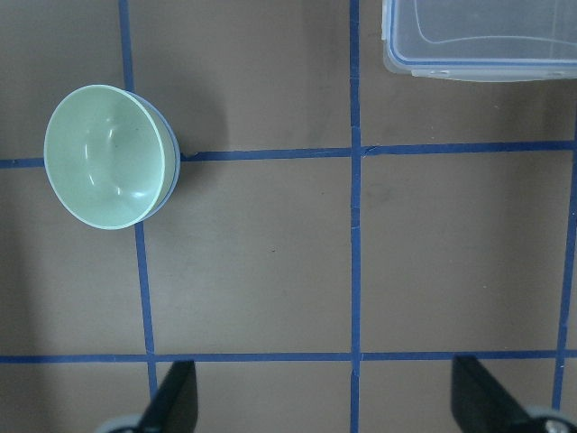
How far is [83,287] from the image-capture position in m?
0.50

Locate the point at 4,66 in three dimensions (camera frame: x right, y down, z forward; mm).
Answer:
(-316, -166, 459)

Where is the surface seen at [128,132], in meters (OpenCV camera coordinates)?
(-0.175, -0.091, 0.453)

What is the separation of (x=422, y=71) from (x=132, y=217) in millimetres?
314

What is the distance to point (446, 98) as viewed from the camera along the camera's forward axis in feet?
1.46

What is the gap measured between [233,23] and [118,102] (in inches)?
5.69

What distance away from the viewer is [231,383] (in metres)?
0.51

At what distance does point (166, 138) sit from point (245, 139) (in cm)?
9.1

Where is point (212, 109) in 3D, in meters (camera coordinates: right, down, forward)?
(-0.085, -0.116, 0.457)

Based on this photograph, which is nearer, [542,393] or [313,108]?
[313,108]

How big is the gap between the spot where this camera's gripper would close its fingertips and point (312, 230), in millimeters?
317

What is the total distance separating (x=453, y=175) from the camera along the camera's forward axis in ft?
1.50

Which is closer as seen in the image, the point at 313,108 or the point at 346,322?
the point at 313,108

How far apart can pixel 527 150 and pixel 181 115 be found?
37.6 cm

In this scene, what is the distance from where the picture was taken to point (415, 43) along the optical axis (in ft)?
1.20

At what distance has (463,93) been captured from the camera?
1.455ft

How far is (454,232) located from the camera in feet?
1.53

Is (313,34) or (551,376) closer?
(313,34)

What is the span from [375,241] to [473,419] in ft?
1.14

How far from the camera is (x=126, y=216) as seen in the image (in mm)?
431

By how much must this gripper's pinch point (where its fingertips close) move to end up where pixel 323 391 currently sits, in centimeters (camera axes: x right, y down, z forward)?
(2.8, 15.4, 34.5)

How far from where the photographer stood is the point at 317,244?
0.48 metres

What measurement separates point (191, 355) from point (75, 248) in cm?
18.6

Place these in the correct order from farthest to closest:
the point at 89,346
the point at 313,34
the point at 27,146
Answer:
the point at 89,346, the point at 27,146, the point at 313,34

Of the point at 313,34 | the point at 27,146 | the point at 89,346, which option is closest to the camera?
the point at 313,34

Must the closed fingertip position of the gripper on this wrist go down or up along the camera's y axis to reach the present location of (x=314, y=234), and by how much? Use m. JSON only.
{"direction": "up", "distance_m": 0.037}

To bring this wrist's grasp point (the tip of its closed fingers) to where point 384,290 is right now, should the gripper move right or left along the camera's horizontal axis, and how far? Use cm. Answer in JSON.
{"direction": "right", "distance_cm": 9.6}
